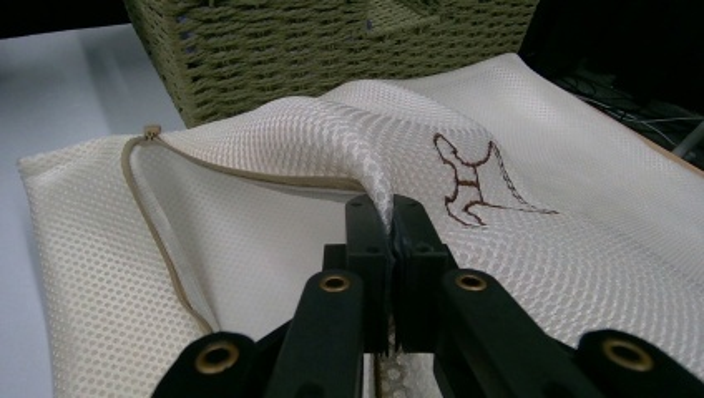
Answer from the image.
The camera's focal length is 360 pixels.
depth of point x=98, y=77
Round it. Say it as you would aloud. thirty-four centimetres
Compare the depth of point x=226, y=234 and point x=454, y=98; which is closer to the camera? point x=226, y=234
Distance from point x=625, y=206 to point x=98, y=77? Round it. Say it as you would aloud. forty-nine centimetres
